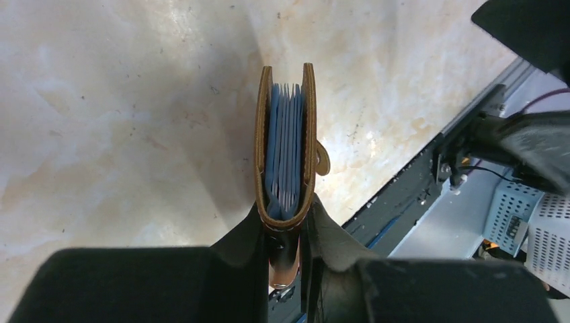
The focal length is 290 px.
[request] With the point at (354, 88) as zero, what's the depth of the point at (462, 169)?
[reply] Roughly 21.1 cm
[request] Compare the depth of the point at (187, 55) and the point at (454, 166); which is closer to the camera?
[reply] The point at (187, 55)
[request] The point at (153, 262) closer than the point at (173, 134)?
[reply] Yes
[request] i need the depth for the point at (183, 73)
[reply] Roughly 13.4 cm
[request] Not the pixel distance, the real one: how far is the point at (183, 73) from the point at (187, 55)?
[reply] Roughly 0.8 cm
